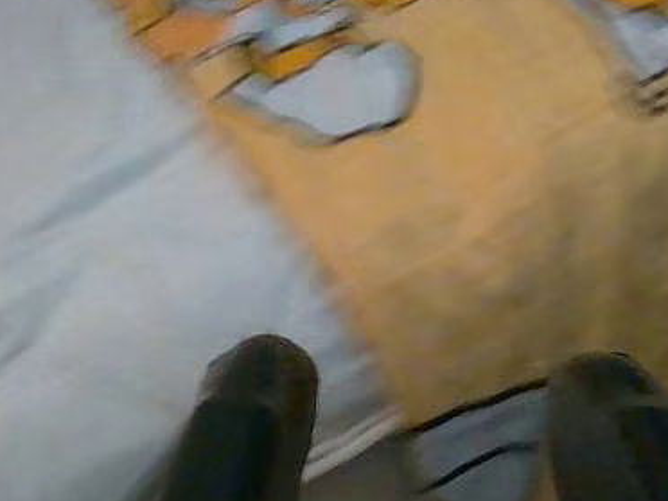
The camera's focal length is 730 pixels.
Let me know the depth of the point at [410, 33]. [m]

0.55 m

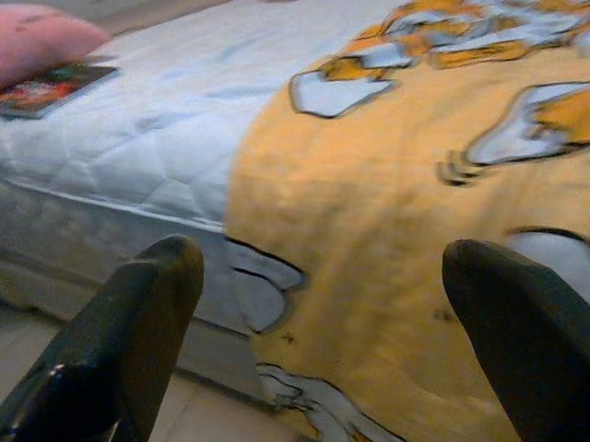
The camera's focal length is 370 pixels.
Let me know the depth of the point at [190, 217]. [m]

0.47 m

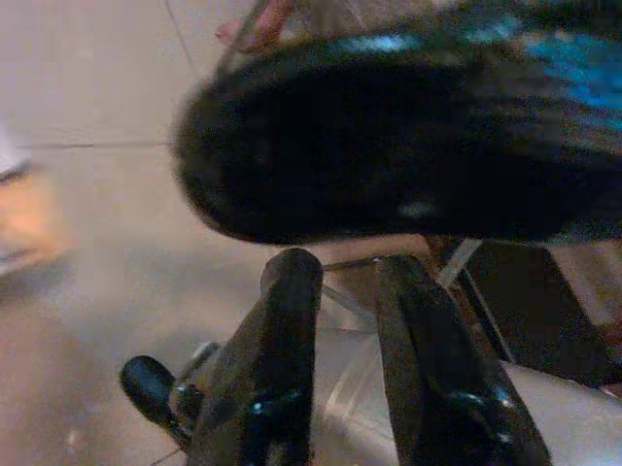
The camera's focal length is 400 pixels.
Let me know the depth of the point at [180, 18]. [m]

1.00 m

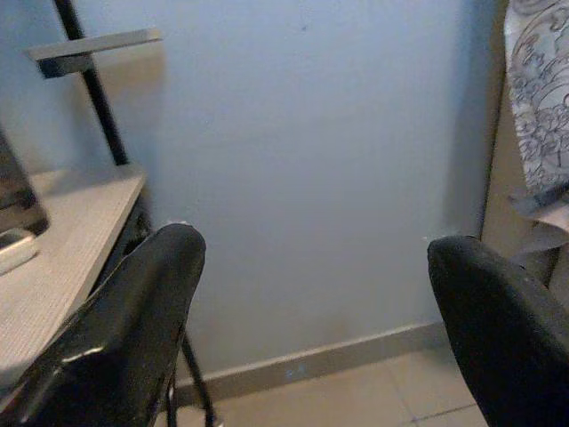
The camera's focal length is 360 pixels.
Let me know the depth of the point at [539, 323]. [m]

0.06 m

